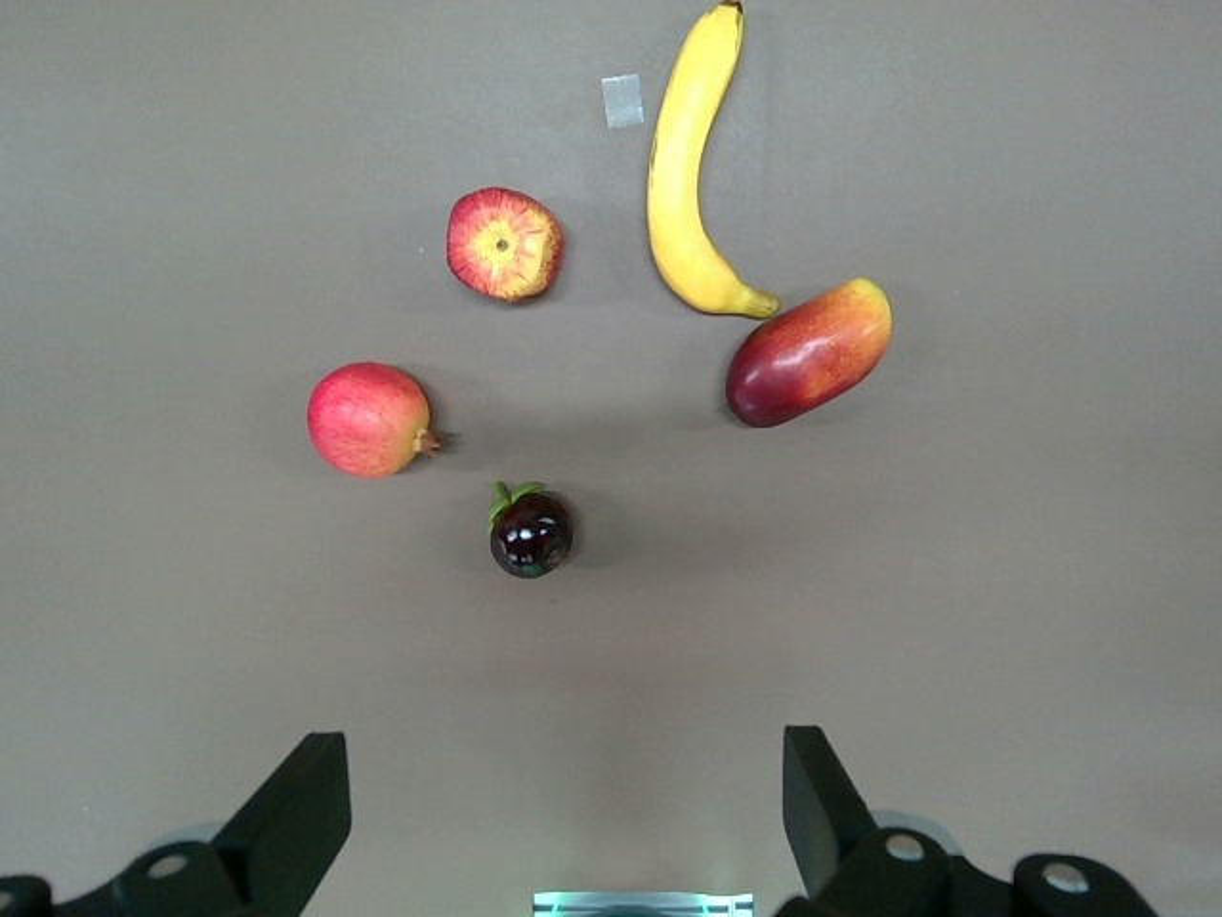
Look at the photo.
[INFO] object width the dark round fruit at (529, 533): 61 millimetres.
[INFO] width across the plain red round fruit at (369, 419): 79 millimetres.
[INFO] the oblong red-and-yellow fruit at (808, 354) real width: 62 millimetres.
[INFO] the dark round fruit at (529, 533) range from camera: 504 millimetres.
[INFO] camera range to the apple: 443 millimetres.
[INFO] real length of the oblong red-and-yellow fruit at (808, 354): 114 millimetres.
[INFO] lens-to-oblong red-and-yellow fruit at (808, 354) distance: 464 millimetres.
